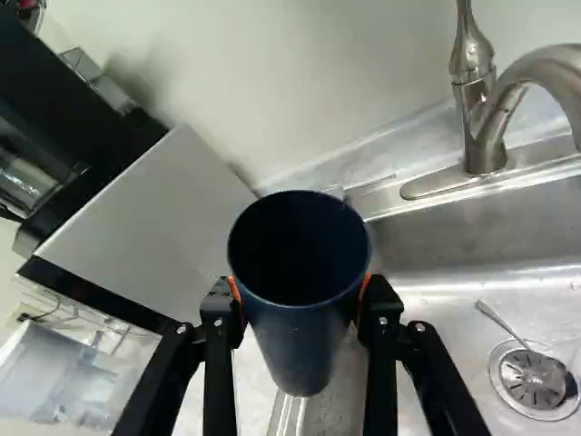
If I drew a straight line from the surface at 463,203 to the surface at 219,224, how long would it be?
[A] 468mm
[B] 233mm
-> [A] 468mm
For this image, determine the depth of the surface at 219,224.
[A] 891mm
[B] 485mm
-> [B] 485mm
Please tell me whether the surface at 463,203 or the surface at 223,50 is farther from the camera.
[A] the surface at 463,203
[B] the surface at 223,50
-> [B] the surface at 223,50
